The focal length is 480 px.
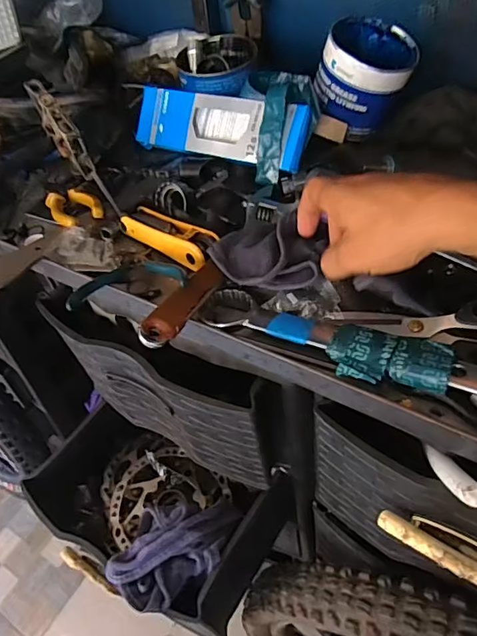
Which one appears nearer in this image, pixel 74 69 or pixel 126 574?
pixel 126 574

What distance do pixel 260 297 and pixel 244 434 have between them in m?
0.139

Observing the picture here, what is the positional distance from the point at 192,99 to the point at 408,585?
0.573m

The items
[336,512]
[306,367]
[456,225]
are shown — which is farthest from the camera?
[336,512]

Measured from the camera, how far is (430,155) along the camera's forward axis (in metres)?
0.559

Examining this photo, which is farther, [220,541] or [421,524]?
[220,541]

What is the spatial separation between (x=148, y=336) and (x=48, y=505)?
0.384 metres

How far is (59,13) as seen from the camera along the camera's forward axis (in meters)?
0.732

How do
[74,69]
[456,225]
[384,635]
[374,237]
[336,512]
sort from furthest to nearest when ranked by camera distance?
[74,69]
[336,512]
[384,635]
[374,237]
[456,225]

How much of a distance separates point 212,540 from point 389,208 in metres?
0.422

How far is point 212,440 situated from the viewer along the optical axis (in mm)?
513

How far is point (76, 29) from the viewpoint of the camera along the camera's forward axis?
70.8cm

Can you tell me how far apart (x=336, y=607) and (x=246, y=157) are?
483 mm

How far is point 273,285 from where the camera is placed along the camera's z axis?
0.417m

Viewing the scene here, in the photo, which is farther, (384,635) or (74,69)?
(74,69)

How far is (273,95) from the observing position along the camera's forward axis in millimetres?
503

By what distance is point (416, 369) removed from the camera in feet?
1.080

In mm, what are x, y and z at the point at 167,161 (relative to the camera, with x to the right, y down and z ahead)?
(-89, -196, 605)

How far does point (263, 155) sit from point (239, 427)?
289 mm

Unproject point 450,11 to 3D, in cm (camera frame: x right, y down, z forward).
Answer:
(22.7, -32.8, 51.6)

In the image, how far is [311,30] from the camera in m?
0.612

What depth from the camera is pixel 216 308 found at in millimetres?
437

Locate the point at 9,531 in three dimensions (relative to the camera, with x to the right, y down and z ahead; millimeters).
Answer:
(-554, 517, 1165)
